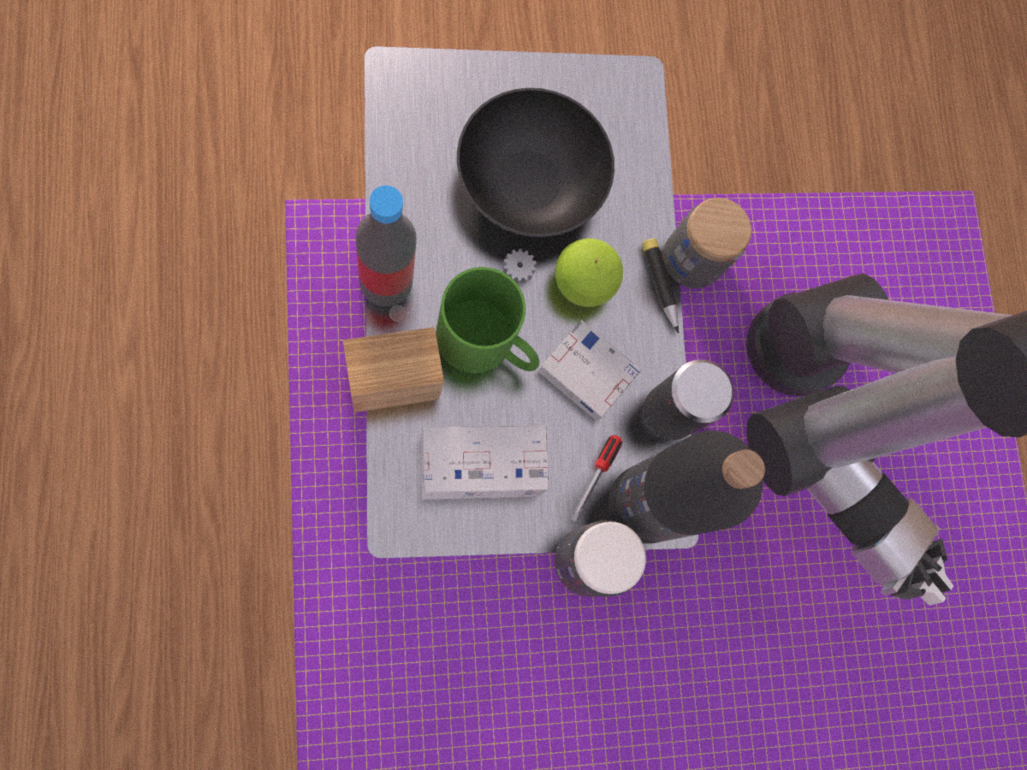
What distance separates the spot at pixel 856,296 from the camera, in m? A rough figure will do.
1.01
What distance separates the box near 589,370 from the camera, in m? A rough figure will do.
1.09
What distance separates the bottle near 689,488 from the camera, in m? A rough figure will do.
0.84
